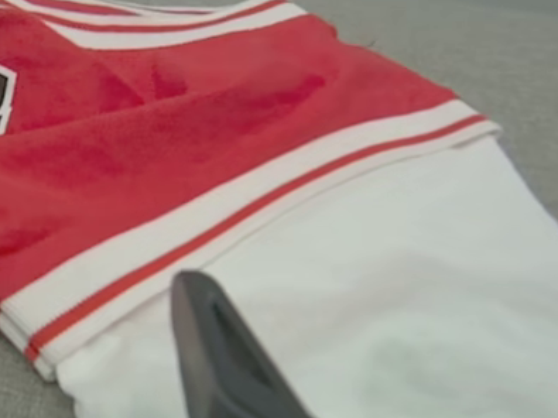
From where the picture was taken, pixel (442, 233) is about 20.1 centimetres away.
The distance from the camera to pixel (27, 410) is 13.4 centimetres.
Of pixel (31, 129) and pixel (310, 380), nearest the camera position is pixel (310, 380).
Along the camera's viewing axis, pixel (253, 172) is 19.6 centimetres out.
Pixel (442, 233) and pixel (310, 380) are 6.9 centimetres apart.
